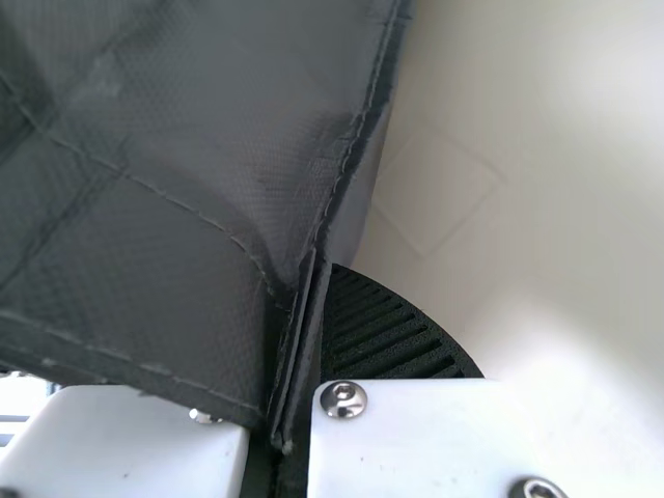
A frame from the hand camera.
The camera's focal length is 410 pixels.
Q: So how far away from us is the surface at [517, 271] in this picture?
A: about 6.4 inches
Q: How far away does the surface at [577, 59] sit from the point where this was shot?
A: about 6.9 inches
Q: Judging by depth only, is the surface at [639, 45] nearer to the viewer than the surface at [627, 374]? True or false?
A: false
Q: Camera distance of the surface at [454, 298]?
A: about 6.9 inches
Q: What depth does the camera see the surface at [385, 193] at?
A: about 8.7 inches
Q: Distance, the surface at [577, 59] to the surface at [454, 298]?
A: about 4.6 inches
